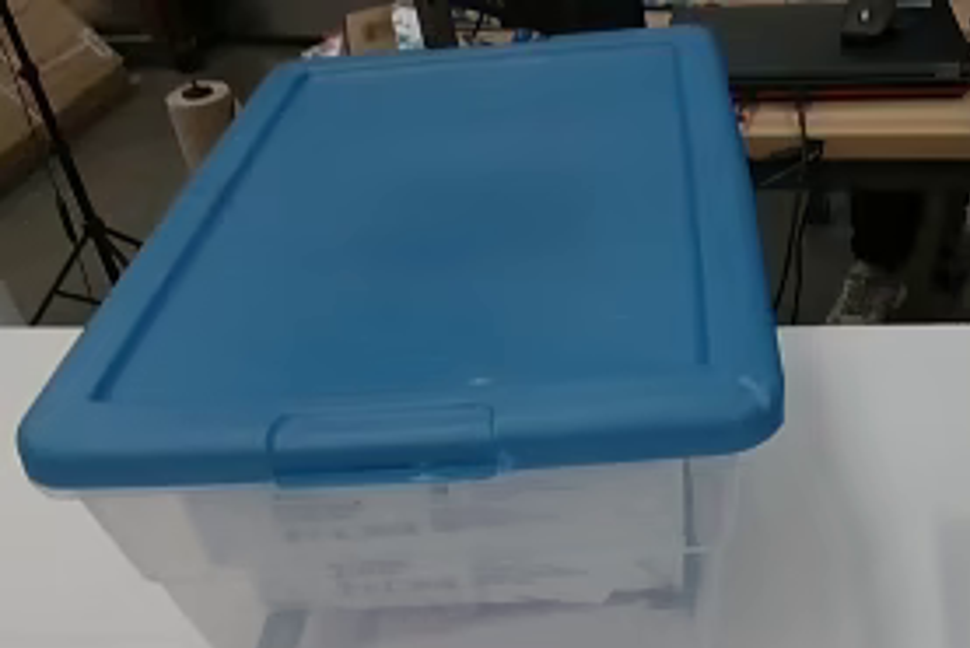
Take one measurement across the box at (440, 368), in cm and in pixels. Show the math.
Real size ≈ 28.9 cm
Opposite edges: (35, 403), (775, 341)
Size in the image = √((775 - 35)² + (403 - 341)²) = 743 px
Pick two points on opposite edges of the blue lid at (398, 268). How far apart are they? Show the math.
Real size ≈ 28.9 cm
Opposite edges: (114, 295), (755, 235)
Size in the image = √((755 - 114)² + (295 - 235)²) = 644 px
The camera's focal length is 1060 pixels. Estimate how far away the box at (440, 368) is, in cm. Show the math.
Distance = focal length · real size / size in the image = 1060 · 28.9 / 743 = 41.2 cm
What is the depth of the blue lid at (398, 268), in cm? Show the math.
Distance = focal length · real size / size in the image = 1060 · 28.9 / 644 = 47.6 cm
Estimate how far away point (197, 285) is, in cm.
49.9
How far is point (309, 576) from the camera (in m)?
0.47
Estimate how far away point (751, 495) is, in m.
0.66
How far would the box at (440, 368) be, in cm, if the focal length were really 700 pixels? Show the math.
Distance = focal length · real size / size in the image = 700 · 28.9 / 743 = 27.2 cm
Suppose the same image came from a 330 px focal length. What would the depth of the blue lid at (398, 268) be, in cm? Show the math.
Distance = focal length · real size / size in the image = 330 · 28.9 / 644 = 14.8 cm
